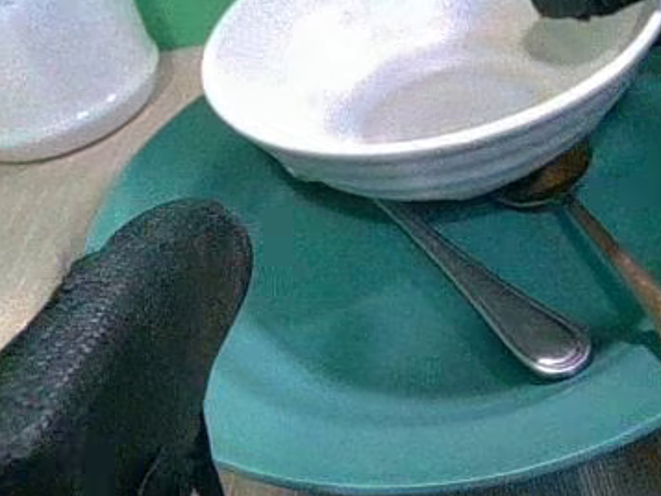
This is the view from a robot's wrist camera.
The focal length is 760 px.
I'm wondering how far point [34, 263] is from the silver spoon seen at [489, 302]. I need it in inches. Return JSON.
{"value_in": 7.2}
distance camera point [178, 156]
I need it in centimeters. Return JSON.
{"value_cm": 28.7}
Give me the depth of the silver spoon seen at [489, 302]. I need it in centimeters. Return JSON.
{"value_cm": 21.8}
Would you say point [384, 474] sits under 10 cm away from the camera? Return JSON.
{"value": false}
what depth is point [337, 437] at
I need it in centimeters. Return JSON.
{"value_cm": 18.5}
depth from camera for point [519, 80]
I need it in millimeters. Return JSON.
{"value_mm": 279}
